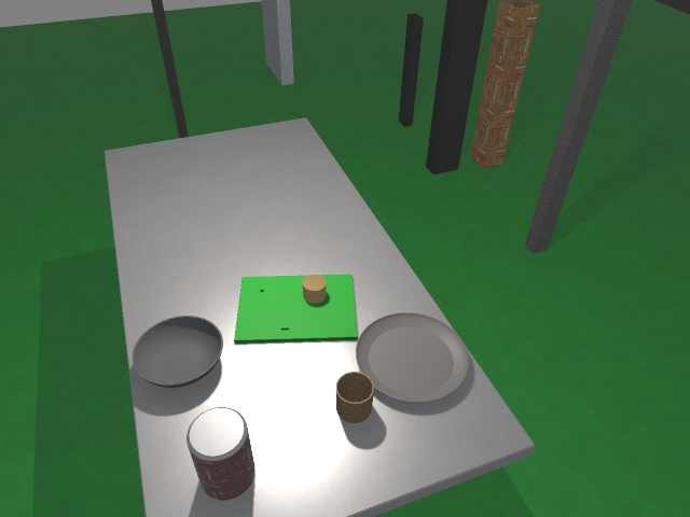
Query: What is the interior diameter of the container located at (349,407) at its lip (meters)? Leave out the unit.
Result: 0.051
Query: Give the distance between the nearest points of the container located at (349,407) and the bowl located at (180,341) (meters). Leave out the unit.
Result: 0.189
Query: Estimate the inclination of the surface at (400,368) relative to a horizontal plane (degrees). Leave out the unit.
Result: 0
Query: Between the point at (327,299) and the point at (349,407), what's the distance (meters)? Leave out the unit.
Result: 0.249
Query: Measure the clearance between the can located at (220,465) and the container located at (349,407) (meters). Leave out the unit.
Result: 0.139
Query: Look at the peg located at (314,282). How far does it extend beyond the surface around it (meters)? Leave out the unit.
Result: 0.031
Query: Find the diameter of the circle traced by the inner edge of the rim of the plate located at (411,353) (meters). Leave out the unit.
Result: 0.178
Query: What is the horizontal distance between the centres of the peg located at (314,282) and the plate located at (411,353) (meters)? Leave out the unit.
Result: 0.215
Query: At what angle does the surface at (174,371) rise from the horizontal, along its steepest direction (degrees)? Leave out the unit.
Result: 0
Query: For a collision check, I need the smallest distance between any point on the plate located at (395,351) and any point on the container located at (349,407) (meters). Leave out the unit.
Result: 0.012
